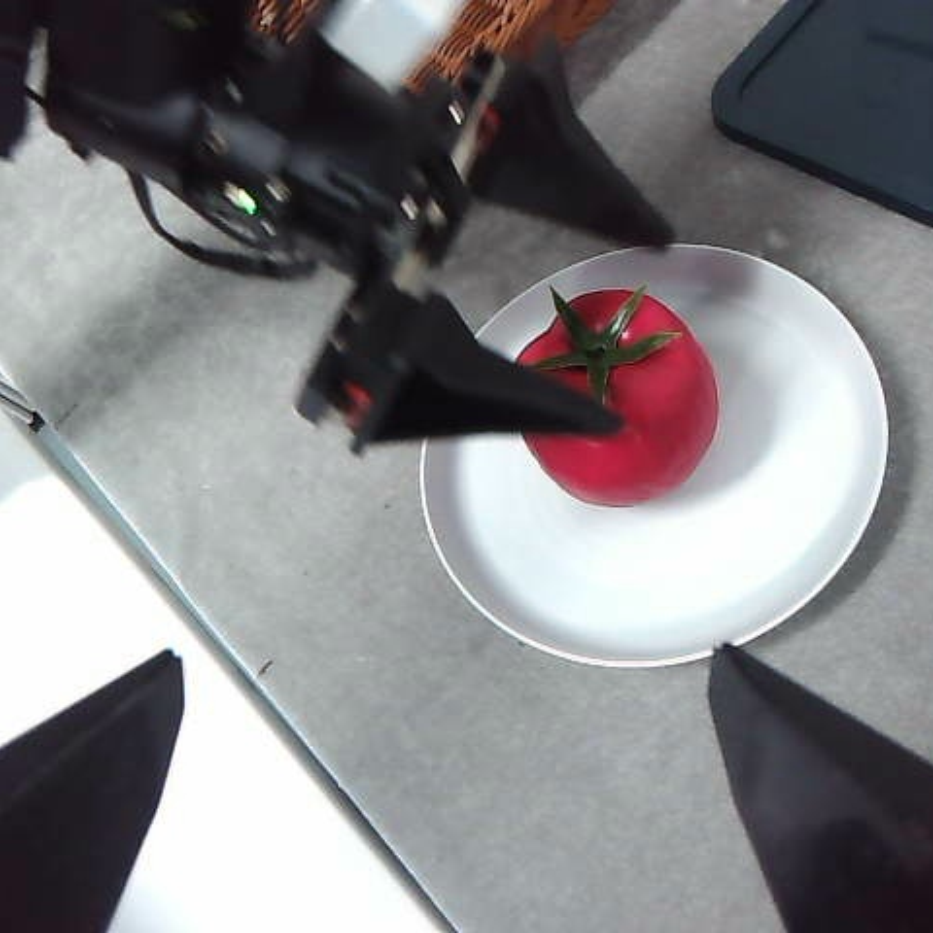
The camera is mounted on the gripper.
Query: If I'm looking through this camera, how far away is the white plate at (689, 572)?
Result: The depth is 13.4 inches.
Query: I want to know how far the tomato is from the camera.
Result: Looks like 12.6 inches.
Query: Along the line the hand is pointing, how far ahead of the fingertips does the brown wicker basket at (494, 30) lie?
Result: Roughly 14.0 inches ahead of the tips.
Query: Horizontal alignment with the white plate requires moving which way, left or right?
Result: That's right.
Query: teleop check: sideways distance from claw to the tomato?
Result: Should be 2.4 inches to the right.
Query: Which side would I find the brown wicker basket on relative to my fingers, left or right?
Result: right
Query: In the gripper's own frame, what's the up/down move from the current aim to the brown wicker basket?
Result: Around 4.4 inches up, I think.
